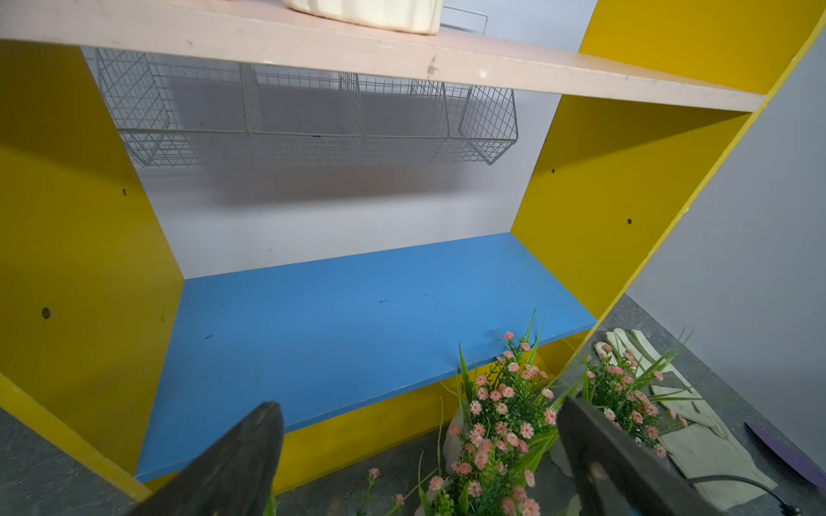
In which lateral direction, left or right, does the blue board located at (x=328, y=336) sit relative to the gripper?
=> left
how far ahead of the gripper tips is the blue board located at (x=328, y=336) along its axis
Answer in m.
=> 0.183 metres
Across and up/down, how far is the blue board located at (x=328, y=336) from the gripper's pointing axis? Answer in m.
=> 0.096 metres to the left; 0.130 metres down
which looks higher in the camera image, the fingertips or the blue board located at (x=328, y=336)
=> the blue board located at (x=328, y=336)
